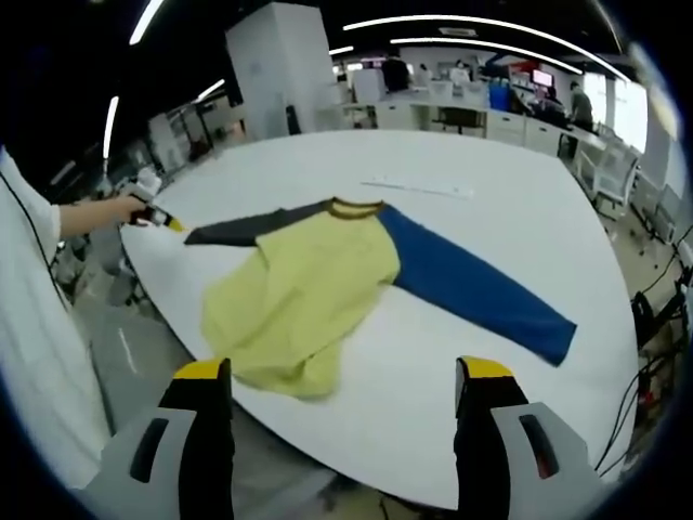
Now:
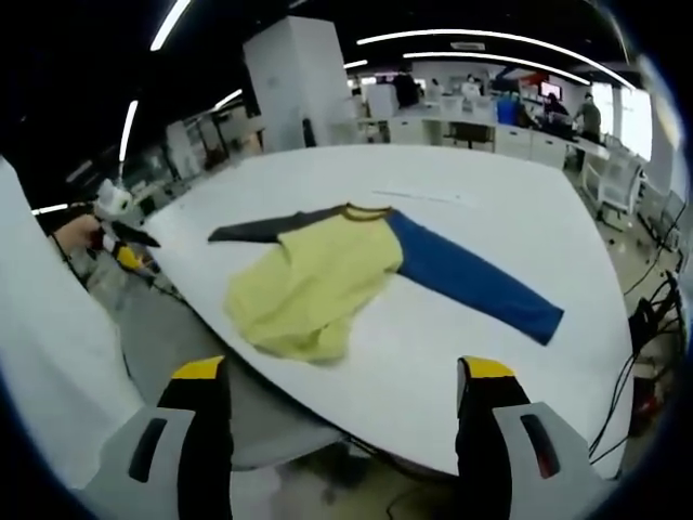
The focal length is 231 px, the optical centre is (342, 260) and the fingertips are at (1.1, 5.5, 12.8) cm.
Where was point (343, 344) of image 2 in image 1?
[333, 378]
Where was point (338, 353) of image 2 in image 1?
[327, 389]
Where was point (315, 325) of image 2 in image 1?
[300, 355]
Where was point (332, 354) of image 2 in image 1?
[320, 391]
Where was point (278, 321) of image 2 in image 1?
[260, 345]
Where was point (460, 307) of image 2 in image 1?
[465, 324]
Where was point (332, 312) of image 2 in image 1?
[319, 338]
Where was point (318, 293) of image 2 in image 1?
[304, 310]
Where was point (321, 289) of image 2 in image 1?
[306, 306]
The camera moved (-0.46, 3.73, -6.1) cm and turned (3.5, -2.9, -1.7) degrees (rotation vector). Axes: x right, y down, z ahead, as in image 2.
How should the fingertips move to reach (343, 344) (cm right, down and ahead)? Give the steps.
Match in image 1: (333, 378)
Lens distortion: too large to triangulate
Estimated depth ≈ 31.1 cm
Right of the camera ≈ 0.2 cm
Down from the camera ≈ 11.9 cm
From the fingertips = (right, down, depth) − fingertips = (0.2, 11.9, 31.1) − (1.1, 5.5, 12.8) = (-0.9, 6.4, 18.3) cm
Would closing now pinch that exact spot? no
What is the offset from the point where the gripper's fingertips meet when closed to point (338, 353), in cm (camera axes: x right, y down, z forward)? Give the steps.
Match in image 1: (327, 389)
Lens distortion: too large to triangulate
Estimated depth ≈ 30.0 cm
Right of the camera ≈ -0.6 cm
Down from the camera ≈ 12.9 cm
From the fingertips = (right, down, depth) − fingertips = (-0.6, 12.9, 30.0) − (1.1, 5.5, 12.8) = (-1.7, 7.4, 17.2) cm
Would closing now pinch that exact spot? no
